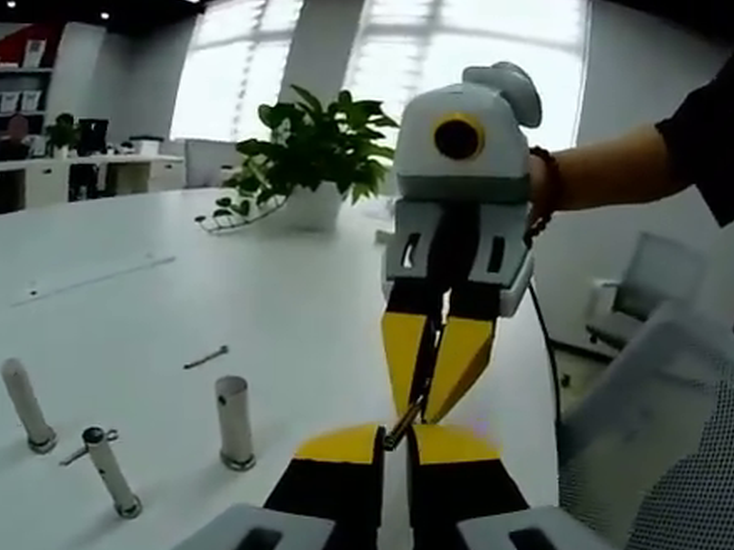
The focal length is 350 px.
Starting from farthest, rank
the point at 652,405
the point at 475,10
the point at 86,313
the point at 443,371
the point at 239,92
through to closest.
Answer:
the point at 239,92
the point at 475,10
the point at 86,313
the point at 652,405
the point at 443,371

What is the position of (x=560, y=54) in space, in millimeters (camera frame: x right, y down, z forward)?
(1352, -1572, 1874)

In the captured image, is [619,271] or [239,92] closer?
[619,271]

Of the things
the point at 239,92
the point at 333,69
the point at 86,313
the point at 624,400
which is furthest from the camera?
the point at 239,92

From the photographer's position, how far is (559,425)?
0.284 meters

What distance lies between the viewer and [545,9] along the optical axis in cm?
181.9

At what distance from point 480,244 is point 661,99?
106.22 inches

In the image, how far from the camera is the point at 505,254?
0.548 ft

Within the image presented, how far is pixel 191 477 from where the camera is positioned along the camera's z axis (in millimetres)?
178

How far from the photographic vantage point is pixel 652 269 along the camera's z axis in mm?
1695

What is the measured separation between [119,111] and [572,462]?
251.33 inches

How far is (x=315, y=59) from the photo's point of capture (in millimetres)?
2631

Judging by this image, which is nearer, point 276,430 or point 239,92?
point 276,430

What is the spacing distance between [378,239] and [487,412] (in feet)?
2.079

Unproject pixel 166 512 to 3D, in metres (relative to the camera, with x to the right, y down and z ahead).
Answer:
(-0.119, 0.137, 0.147)

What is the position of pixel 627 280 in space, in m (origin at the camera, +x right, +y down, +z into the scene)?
(1.613, 0.038, 1.769)

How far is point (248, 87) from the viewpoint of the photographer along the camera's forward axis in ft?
10.229

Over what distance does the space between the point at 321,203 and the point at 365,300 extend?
39.5 centimetres

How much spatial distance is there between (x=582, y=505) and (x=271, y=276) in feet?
1.622

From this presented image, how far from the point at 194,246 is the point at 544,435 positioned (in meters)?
0.612

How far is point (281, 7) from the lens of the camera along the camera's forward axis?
2805 millimetres

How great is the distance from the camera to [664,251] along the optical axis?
1664mm
